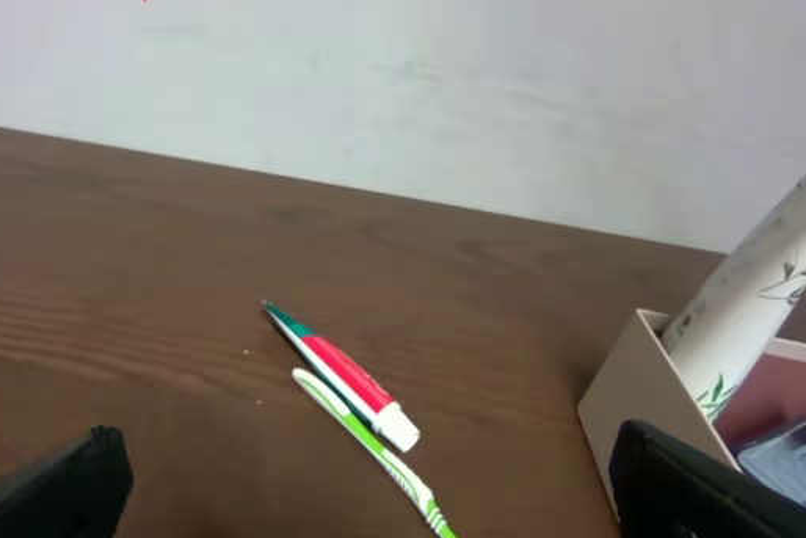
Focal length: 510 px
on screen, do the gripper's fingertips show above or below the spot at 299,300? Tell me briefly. The gripper's fingertips appear below the spot at 299,300 in the 2D image.
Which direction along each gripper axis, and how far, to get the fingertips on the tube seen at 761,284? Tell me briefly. Shift 203mm to the right, 46mm down and 154mm forward.
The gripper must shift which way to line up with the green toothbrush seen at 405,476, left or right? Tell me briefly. right
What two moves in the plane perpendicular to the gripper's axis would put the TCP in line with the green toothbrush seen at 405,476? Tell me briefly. The gripper should go 26mm to the right and 154mm down.
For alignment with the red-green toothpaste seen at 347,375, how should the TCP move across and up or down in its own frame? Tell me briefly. You'd move 7mm to the left and 130mm down.
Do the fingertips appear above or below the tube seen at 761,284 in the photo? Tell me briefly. The fingertips appear below the tube seen at 761,284 in the photo.
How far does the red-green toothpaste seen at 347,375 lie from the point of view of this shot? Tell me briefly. 322mm from the camera.
